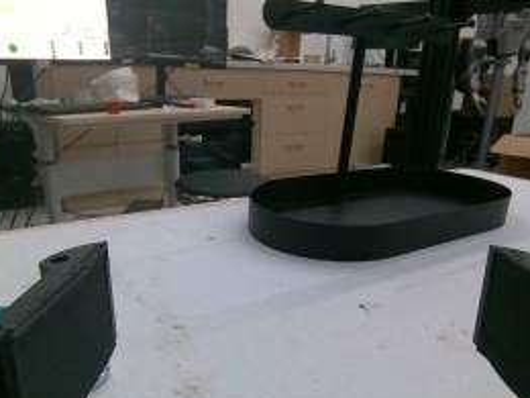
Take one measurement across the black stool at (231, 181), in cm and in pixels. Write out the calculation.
True size ≈ 28.5 cm
Edge pixels: (176, 190), (263, 177)
Apparent size = √((263 − 176)² + (190 − 177)²) = 88 px
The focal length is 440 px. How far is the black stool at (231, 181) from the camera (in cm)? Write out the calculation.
Depth = focal length × true size ÷ apparent size = 440 × 28.5 ÷ 88 = 142.5 cm
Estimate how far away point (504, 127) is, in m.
3.524
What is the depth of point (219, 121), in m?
2.750
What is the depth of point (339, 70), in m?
3.108
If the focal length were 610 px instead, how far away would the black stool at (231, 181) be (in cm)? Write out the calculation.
Depth = focal length × true size ÷ apparent size = 610 × 28.5 ÷ 88 = 197.6 cm
